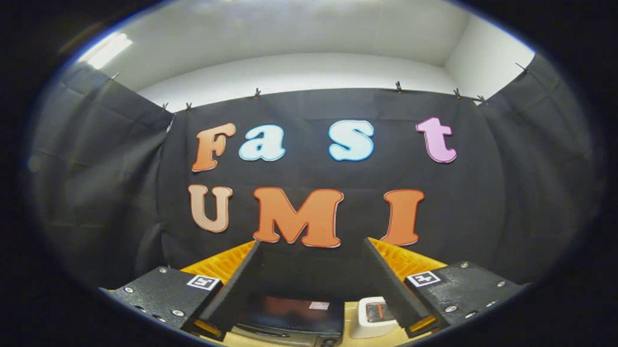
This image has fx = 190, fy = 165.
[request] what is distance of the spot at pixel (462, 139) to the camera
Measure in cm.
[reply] roughly 69.0cm
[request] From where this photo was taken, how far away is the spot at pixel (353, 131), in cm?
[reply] roughly 76.7cm
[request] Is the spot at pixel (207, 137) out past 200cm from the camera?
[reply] no
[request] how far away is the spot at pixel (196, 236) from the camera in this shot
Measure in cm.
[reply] roughly 84.0cm
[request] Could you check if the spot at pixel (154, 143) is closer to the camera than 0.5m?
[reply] no
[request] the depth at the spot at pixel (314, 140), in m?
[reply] roughly 0.785m
